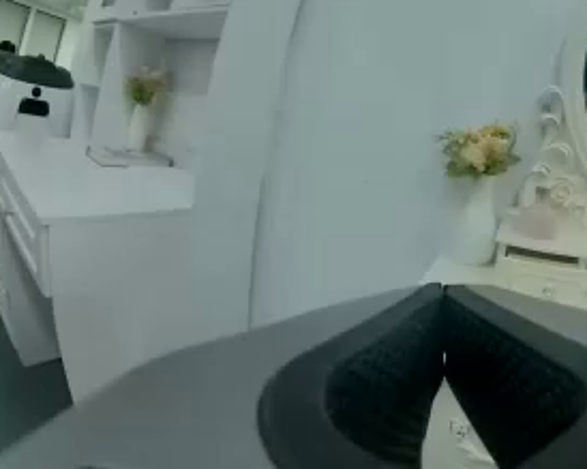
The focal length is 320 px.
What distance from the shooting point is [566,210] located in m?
0.516

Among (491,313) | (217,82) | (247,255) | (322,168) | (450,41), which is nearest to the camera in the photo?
(491,313)

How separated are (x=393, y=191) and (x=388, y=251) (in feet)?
0.514

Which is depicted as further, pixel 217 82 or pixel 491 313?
pixel 217 82

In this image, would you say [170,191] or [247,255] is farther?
[247,255]

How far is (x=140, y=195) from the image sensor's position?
86.3 centimetres

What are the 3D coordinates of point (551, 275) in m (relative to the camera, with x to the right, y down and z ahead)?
(0.381, 0.091, 0.406)

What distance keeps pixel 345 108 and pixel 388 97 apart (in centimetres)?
12.8

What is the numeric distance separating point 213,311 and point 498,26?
1.093m

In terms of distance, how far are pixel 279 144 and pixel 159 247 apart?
0.428 metres

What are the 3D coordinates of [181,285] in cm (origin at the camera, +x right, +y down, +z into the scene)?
(-28.6, 13.4, 90.6)

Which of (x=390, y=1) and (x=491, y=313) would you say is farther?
(x=390, y=1)

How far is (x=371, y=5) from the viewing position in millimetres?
729

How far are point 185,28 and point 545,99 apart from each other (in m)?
1.135

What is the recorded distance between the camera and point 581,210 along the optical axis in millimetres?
502

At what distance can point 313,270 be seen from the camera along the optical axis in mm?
979

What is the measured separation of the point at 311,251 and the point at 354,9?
706mm

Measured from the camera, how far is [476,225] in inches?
23.67

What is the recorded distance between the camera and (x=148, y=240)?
31.27 inches

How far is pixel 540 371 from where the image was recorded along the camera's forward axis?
62 mm

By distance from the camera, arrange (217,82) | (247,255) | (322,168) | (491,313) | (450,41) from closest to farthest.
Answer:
(491,313) < (450,41) < (217,82) < (322,168) < (247,255)

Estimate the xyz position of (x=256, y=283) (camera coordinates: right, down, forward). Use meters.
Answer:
(-0.119, 0.156, 1.125)

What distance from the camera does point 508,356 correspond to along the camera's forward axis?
73mm
